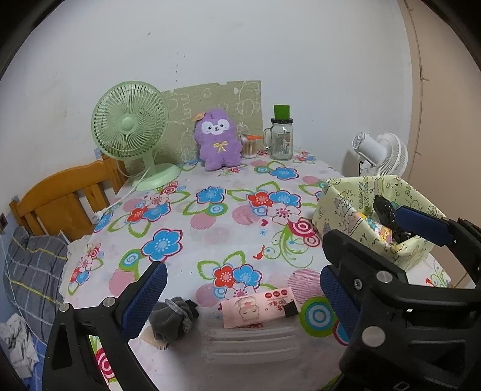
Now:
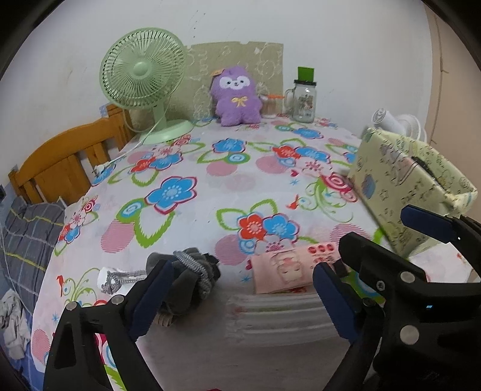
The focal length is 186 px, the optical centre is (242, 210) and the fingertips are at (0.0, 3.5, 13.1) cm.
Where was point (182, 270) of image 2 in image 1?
[170, 313]
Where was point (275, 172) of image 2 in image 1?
[248, 223]
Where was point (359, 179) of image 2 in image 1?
[321, 225]
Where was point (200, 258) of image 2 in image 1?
[183, 304]
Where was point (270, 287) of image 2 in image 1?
[233, 323]
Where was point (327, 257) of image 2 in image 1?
[281, 300]
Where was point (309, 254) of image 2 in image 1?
[265, 299]
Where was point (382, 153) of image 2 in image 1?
[336, 206]
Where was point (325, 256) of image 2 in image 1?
[279, 299]
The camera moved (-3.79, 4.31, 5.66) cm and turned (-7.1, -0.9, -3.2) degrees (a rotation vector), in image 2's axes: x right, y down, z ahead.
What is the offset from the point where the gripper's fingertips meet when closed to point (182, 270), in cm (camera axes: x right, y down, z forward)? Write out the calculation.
In image 1: (170, 313)
Lens distortion: too large to triangulate
Depth ≈ 12.9 cm
Right of the camera ≈ -4.5 cm
Down from the camera ≈ 4.5 cm
Offset = (right, down, depth) − fingertips = (-4.5, 4.5, 12.9) − (0.0, 3.5, 13.1) = (-4.5, 1.0, -0.2) cm
If I closed now, would that point be between the fingertips? maybe
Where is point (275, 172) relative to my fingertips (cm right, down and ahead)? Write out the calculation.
In image 1: (248, 223)
Lens distortion: too large to triangulate
Depth ≈ 29.5 cm
Right of the camera ≈ 5.4 cm
Down from the camera ≈ -6.2 cm
Offset = (right, down, depth) − fingertips = (5.4, -6.2, 29.5) − (0.0, 3.5, 13.1) = (5.4, -9.7, 16.4) cm
If I closed now, would that point be between the fingertips? no
